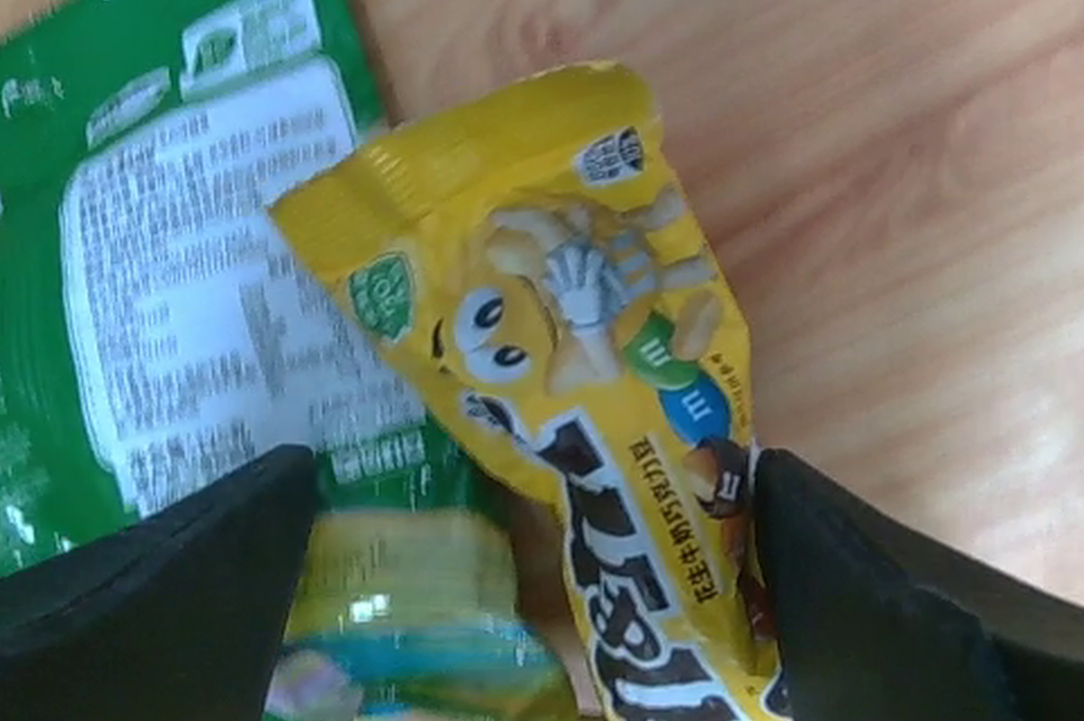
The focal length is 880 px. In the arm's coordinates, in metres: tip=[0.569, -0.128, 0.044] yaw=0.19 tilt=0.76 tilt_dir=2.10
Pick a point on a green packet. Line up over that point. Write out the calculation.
Green packet: pixel (111, 332)
Spot straight below the gripper: (562, 444)
Gap right in the image ≈ -0.068 m
Gap up in the image ≈ 0.023 m
Image right, in the arm's axes = (cos(yaw), sin(yaw)) = (cos(0.19), sin(0.19)) = (0.982, 0.189)
Image up, in the arm's axes = (-sin(yaw), cos(yaw)) = (-0.189, 0.982)
Move = gap right * image right + gap up * image up = -0.068 * (0.982, 0.189) + 0.023 * (-0.189, 0.982) = (-0.071, 0.010) m
Goal = tip + move = (0.569, -0.128) + (-0.071, 0.010) = (0.498, -0.118) m
Distance to move = sqrt((-0.071)^2 + 0.010^2) = 0.072 m
Lined up before the move (within 0.02 m)? 0.072 >= 0.02, so no
